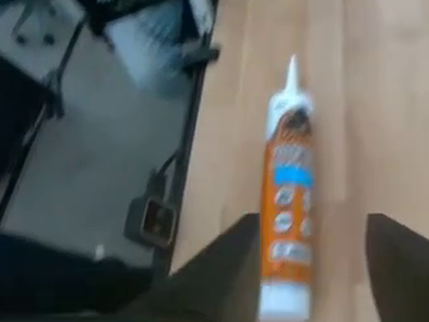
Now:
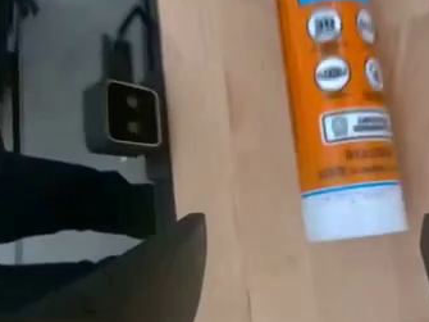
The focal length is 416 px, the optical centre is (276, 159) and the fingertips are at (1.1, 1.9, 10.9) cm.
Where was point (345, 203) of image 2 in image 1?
[280, 293]
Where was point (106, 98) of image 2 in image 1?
[146, 208]
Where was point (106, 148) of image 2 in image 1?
[136, 238]
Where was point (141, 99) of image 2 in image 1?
[166, 213]
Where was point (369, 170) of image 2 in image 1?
[295, 277]
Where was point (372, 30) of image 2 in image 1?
[308, 204]
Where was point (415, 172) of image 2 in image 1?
[321, 286]
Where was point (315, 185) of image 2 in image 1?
[264, 280]
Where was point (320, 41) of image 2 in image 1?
[280, 204]
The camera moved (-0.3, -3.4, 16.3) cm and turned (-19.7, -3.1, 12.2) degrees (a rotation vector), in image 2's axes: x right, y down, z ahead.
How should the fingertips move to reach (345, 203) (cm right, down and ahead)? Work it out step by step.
Match in image 1: (280, 293)
Lens distortion: small
With the camera's turn undone = (280, 293) rotated by (19.7, 3.1, -12.2) degrees = (314, 141)
Parallax in y = 141 − 203 = -62 px
Pixels from centre = 141 − 159 = -18 px
Depth = (focal length × move down − pixels from centre × move ahead) / parallax = (416 × (-3.4) − (-18) × 16.3) / (-62) = (-1414.4 − (-293.4)) / (-62) = -1121 / (-62) = 18.1 cm
Right of the camera = (x − centre x) × depth / focal length = (345 − 276) × 18.1 / 416 = 3.0 cm
Down from the camera = (y − centre y) × depth / focal length = (203 − 159) × 18.1 / 416 = 1.9 cm
From the fingertips = (right, down, depth) − fingertips = (3.0, 1.9, 18.1) − (1.1, 1.9, 10.9) = (1.9, 0.0, 7.2) cm
If I closed now, would that point be between the fingertips? no
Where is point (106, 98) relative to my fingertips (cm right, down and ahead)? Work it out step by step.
Match in image 1: (146, 208)
Lens distortion: small
With the camera's turn undone = (146, 208) rotated by (19.7, 3.1, -12.2) degrees = (167, 89)
Parallax in x = 167 − 106 = 61 px
Pixels from centre = 167 − 276 = -109 px
Depth = (focal length × move right − pixels from centre × move ahead) / parallax = (416 × (-0.3) − (-109) × 16.3) / 61 = (-124.8 − (-1776.7)) / 61 = 1651.9 / 61 = 27.1 cm
Right of the camera = (x − centre x) × depth / focal length = (106 − 276) × 27.1 / 416 = -11.1 cm
Down from the camera = (y − centre y) × depth / focal length = (98 − 159) × 27.1 / 416 = -4.0 cm
From the fingertips = (right, down, depth) − fingertips = (-11.1, -4.0, 27.1) − (1.1, 1.9, 10.9) = (-12.2, -5.9, 16.2) cm
If I closed now, would that point be between the fingertips? no
